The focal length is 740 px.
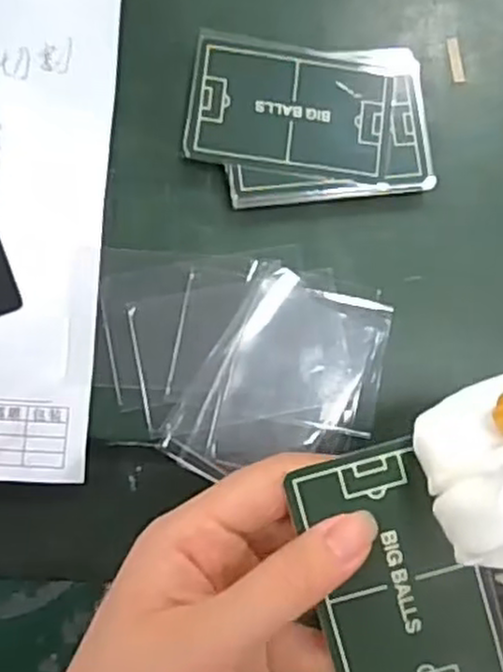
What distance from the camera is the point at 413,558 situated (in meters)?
0.220

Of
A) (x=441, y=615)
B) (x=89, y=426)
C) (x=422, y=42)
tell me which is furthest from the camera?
(x=422, y=42)

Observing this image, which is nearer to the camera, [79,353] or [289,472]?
[289,472]

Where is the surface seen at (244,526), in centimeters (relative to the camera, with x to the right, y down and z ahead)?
(-0.2, 5.7, 21.8)

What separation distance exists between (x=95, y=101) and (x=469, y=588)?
249 millimetres

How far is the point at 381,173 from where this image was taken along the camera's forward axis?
320mm

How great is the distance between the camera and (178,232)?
322mm

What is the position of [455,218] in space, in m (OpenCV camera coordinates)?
(0.092, -0.053, 0.329)

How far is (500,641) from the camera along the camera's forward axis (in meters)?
0.218

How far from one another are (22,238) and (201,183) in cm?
7.8

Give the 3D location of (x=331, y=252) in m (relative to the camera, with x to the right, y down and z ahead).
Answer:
(0.035, -0.036, 0.323)

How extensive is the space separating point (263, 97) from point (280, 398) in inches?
5.06

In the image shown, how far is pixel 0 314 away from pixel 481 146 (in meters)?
0.223

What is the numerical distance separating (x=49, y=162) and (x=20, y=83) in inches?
1.50

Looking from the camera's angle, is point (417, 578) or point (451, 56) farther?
point (451, 56)

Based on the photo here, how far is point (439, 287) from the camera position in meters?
0.323

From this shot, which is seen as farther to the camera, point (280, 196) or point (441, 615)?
point (280, 196)

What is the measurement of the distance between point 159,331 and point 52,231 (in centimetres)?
6.0

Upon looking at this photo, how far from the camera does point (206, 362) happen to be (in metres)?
0.313

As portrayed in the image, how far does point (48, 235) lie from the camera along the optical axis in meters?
0.318

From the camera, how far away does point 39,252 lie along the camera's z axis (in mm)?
317

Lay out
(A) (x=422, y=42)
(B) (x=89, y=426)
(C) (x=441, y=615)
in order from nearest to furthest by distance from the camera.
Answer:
(C) (x=441, y=615) → (B) (x=89, y=426) → (A) (x=422, y=42)

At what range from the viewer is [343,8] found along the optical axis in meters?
0.344
